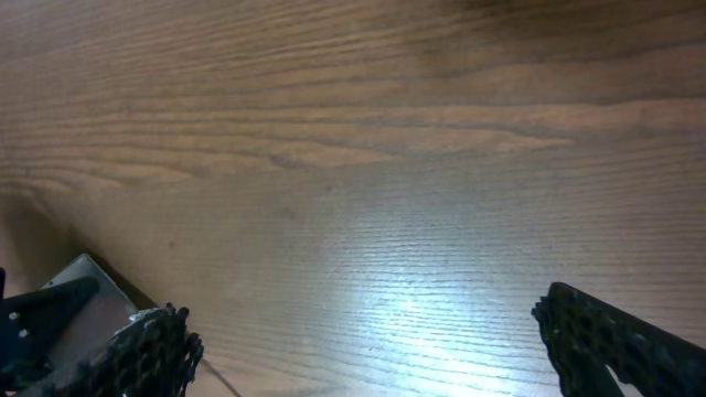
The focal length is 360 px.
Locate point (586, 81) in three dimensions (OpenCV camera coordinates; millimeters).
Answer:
(140, -68, 209)

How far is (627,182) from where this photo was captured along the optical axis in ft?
0.69

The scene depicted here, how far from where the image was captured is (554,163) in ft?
0.72

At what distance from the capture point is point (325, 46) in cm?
25.9

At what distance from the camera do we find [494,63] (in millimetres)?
224

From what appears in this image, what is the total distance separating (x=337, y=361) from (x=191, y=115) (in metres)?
0.24

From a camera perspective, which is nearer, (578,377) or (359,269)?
(578,377)

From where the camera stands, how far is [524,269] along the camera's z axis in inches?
9.19

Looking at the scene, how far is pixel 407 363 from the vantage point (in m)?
0.27

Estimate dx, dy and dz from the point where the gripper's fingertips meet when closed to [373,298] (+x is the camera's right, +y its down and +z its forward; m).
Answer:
(0.018, 0.042, 0.177)

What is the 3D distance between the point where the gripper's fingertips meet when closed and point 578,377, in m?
0.06

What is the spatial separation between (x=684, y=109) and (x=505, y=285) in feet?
0.46

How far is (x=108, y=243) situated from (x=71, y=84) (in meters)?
0.16

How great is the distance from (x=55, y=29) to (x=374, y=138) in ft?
1.12

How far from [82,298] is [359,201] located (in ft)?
0.95

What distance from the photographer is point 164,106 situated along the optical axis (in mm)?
315

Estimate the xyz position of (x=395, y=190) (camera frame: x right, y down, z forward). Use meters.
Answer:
(0.033, -0.005, 0.256)

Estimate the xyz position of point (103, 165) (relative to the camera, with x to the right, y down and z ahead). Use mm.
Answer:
(-242, -30, 349)

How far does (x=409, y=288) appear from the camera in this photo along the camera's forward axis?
26.1cm

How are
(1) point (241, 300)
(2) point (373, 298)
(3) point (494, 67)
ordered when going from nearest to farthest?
(3) point (494, 67) → (2) point (373, 298) → (1) point (241, 300)

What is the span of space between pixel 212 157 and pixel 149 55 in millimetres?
109

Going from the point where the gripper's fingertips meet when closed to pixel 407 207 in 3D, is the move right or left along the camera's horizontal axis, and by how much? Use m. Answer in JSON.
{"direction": "right", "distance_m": 0.041}

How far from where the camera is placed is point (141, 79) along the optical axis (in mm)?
319

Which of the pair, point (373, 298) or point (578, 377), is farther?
point (373, 298)

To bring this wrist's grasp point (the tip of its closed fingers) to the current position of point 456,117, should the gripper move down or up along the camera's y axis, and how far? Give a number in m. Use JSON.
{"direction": "up", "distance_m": 0.087}

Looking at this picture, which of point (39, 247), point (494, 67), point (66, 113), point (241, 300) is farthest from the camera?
point (39, 247)

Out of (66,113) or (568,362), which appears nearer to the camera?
(568,362)
